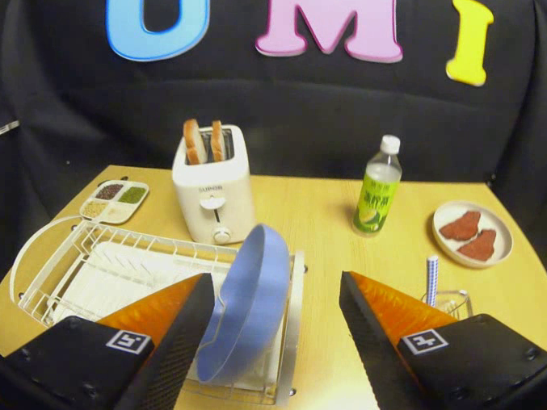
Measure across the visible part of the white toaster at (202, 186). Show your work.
Physical span ≈ 11.1 cm
Endpoints: (176, 190), (249, 180)
Span in the image = √((249 - 176)² + (190 - 180)²) = 74 px
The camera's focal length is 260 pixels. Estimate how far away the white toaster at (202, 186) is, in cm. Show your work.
Distance = focal length × physical span / span in the image = 260 × 11.1 / 74 = 39.0 cm
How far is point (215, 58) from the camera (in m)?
0.533
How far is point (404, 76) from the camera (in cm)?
55.7
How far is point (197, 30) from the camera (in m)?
0.488
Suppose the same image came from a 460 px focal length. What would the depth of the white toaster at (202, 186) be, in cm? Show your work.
Distance = focal length × physical span / span in the image = 460 × 11.1 / 74 = 69.0 cm
